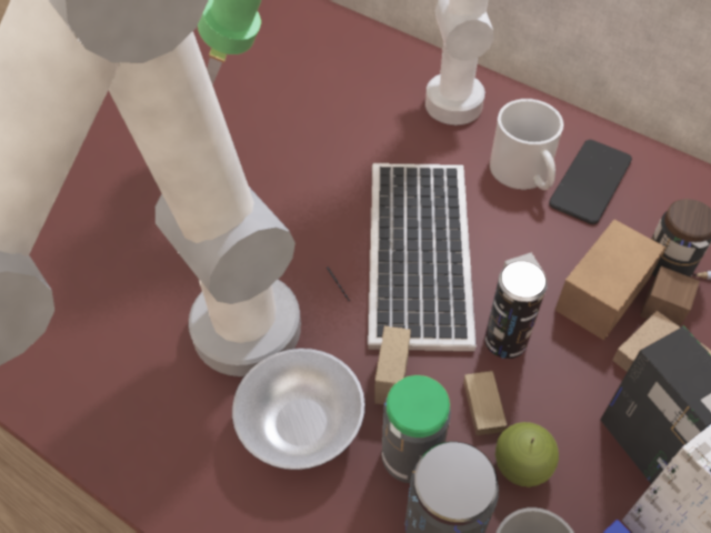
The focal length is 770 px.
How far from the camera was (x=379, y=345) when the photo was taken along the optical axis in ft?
3.044

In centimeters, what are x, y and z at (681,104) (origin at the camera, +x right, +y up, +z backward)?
(50.3, 24.9, -116.6)

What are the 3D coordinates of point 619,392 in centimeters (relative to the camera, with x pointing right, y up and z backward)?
(28.3, -13.5, -81.4)

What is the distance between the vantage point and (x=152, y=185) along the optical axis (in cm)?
109.8

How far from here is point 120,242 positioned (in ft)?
3.406

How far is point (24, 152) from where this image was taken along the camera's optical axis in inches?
20.59

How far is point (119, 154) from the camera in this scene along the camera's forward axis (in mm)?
1135

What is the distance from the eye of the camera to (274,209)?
1.071 m

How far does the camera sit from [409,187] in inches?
42.15

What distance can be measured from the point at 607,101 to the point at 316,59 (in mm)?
482

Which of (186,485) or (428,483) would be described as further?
(186,485)

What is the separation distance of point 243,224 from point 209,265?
5.1 centimetres

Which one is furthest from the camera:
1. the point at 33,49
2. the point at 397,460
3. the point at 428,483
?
the point at 397,460

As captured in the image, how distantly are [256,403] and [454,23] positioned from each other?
1.848 feet

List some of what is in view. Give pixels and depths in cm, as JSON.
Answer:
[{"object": "can", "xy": [514, 309], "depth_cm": 83.5}, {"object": "keyboard", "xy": [421, 257], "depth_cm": 99.8}, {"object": "box", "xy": [391, 361], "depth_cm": 86.2}, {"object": "jar", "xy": [451, 491], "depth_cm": 69.2}]

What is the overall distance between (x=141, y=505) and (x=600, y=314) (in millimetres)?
564

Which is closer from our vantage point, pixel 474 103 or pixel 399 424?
pixel 399 424

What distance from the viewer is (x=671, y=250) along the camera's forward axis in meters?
0.940
